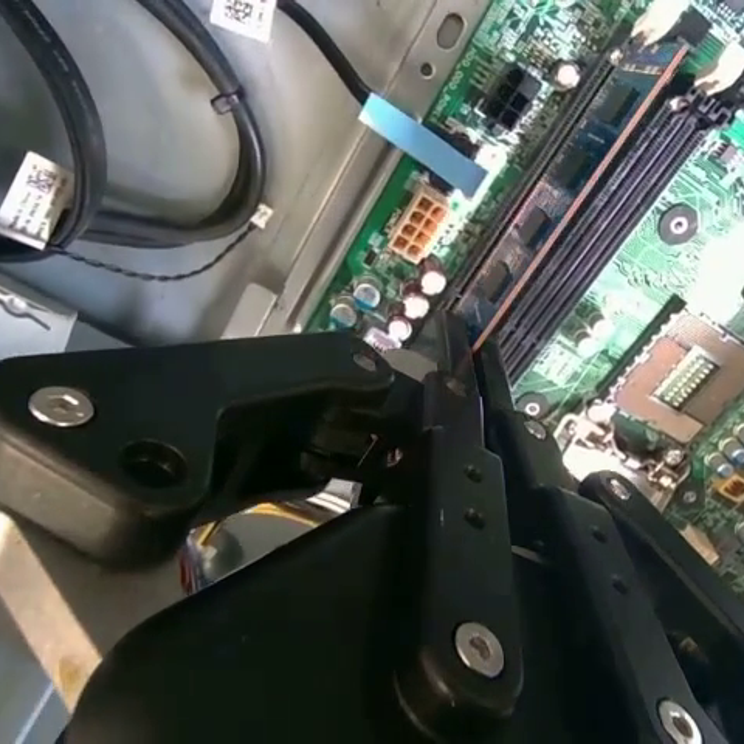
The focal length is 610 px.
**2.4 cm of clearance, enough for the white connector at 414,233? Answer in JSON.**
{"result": true}

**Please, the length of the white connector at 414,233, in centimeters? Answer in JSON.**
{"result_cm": 2.1}

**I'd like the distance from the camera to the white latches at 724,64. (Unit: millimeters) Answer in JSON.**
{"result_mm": 148}

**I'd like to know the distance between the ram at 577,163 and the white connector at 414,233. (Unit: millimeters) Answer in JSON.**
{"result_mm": 49}

